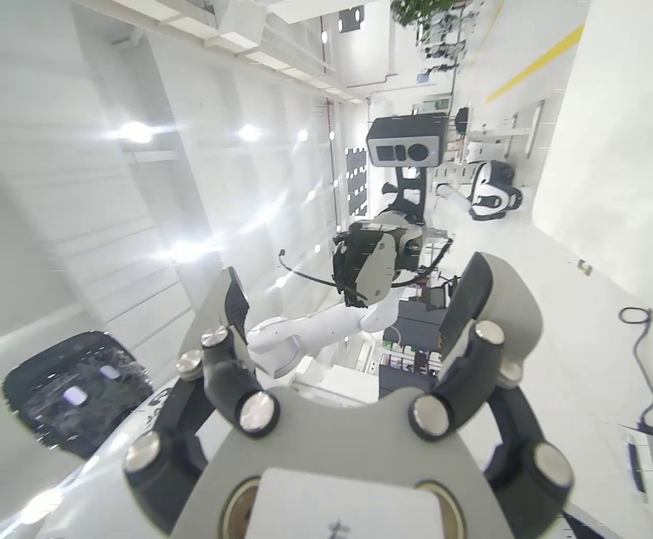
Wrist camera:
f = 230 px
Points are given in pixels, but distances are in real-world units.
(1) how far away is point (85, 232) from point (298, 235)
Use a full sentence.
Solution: Point (85, 232) lies at a distance from point (298, 235) of about 3.94 meters.
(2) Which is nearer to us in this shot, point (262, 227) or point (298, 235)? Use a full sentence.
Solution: From the camera's viewpoint, the closer of point (262, 227) and point (298, 235) is point (262, 227).
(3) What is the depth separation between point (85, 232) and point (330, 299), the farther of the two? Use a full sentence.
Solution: From the camera, point (330, 299) is more distant than point (85, 232) by 4.04 meters.
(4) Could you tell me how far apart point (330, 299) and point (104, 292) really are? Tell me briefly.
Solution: Between point (330, 299) and point (104, 292), the distance is 4.97 meters.
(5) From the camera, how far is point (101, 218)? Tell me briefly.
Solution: The scene depth at point (101, 218) is 3.21 meters.
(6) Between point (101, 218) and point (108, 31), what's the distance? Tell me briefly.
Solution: Point (101, 218) and point (108, 31) sit about 2.56 meters from each other.
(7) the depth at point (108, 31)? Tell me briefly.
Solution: From the lens, point (108, 31) is about 3.08 meters away.
